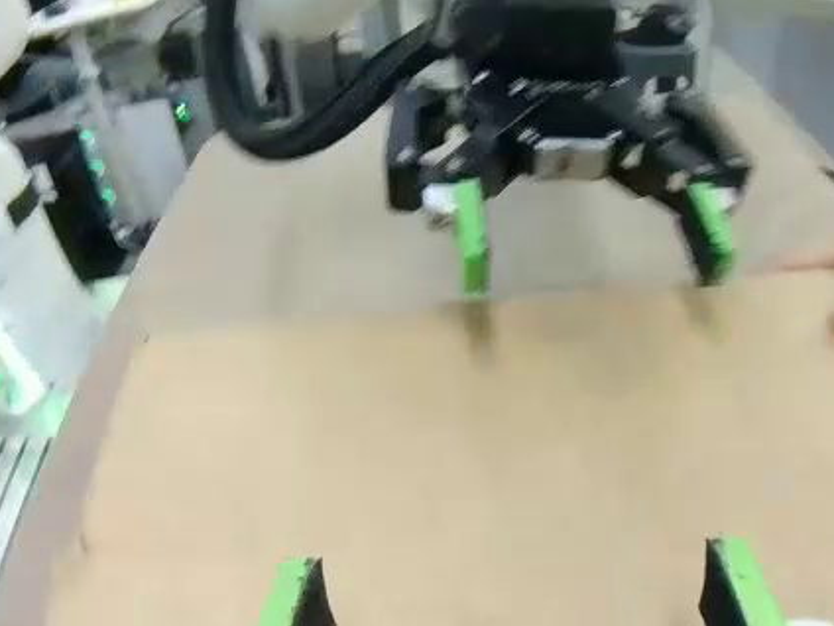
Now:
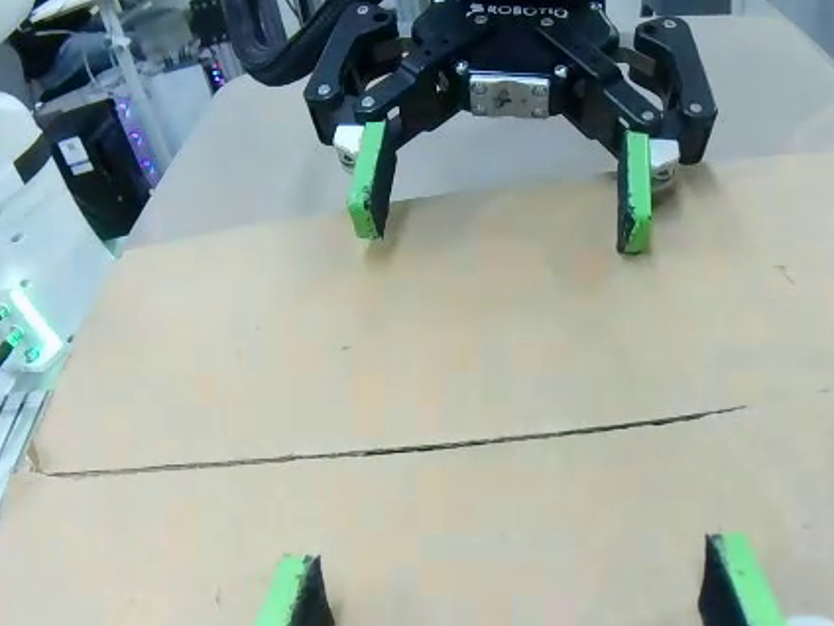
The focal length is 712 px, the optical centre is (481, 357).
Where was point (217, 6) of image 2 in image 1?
[189, 45]
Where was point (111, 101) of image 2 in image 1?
[76, 131]
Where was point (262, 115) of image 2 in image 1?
[250, 172]
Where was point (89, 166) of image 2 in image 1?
[54, 195]
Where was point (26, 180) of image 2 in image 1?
[16, 225]
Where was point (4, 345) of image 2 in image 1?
out of view
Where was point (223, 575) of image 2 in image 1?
out of view
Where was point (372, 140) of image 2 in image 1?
moved
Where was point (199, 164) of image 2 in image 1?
[189, 220]
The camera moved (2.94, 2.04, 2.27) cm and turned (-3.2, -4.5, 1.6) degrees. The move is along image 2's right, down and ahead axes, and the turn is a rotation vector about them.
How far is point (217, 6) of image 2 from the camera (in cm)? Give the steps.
In image 1: (189, 45)
Lens distortion: too large to triangulate
Depth ≈ 169.3 cm
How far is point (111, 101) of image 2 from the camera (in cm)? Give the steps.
In image 1: (76, 131)
Lens distortion: too large to triangulate
Depth ≈ 178.7 cm
